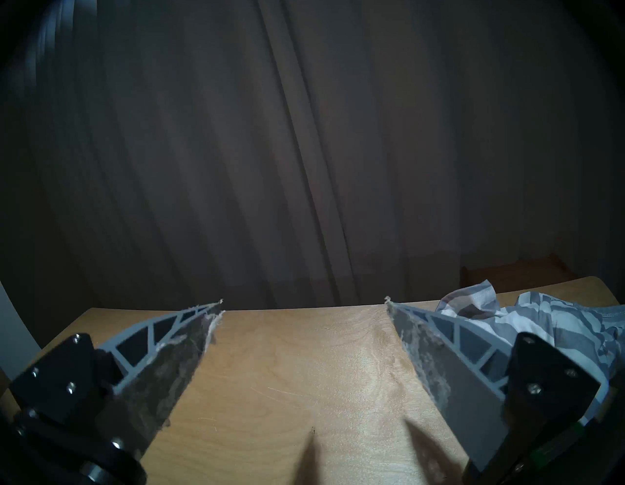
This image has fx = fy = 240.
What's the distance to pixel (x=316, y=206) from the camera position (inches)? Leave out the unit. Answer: 32.6
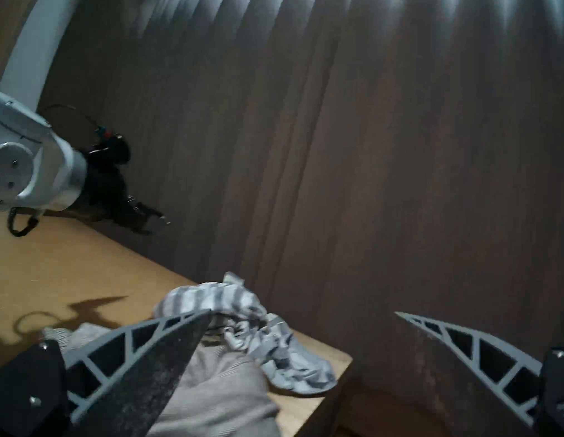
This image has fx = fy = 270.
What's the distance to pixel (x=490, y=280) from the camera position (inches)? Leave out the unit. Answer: 31.4
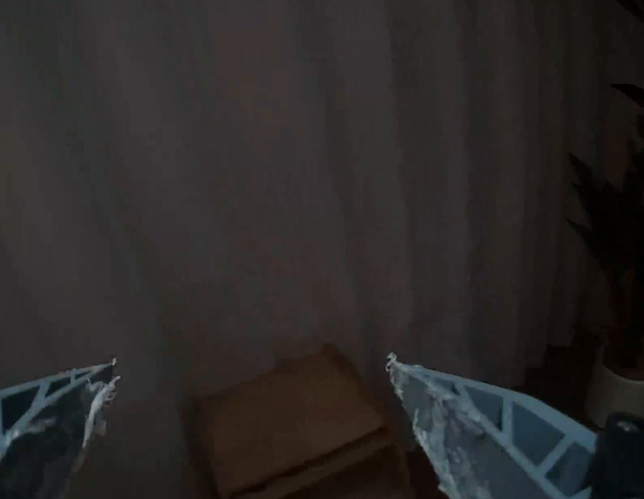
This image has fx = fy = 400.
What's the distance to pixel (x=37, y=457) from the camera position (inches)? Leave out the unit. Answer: 2.5
